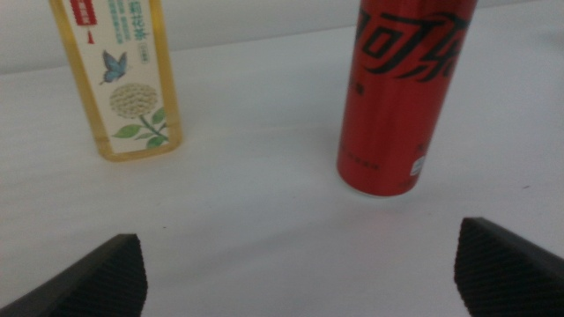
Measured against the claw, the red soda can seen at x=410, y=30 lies right.
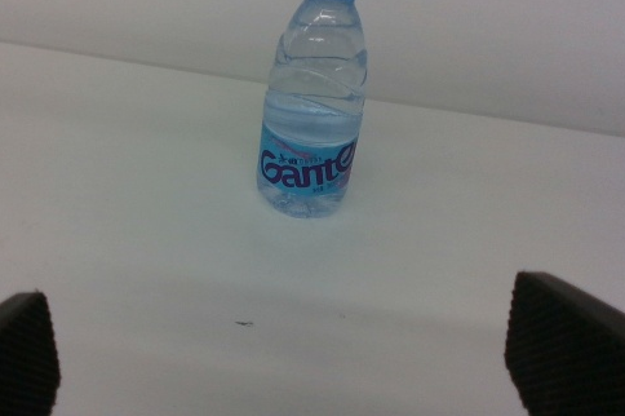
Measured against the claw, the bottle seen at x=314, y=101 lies right.
